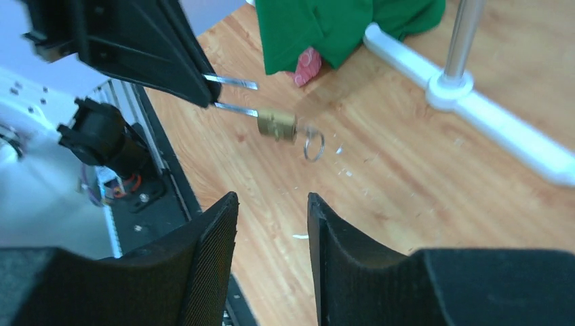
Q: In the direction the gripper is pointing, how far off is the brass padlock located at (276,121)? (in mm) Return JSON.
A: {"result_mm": 66}
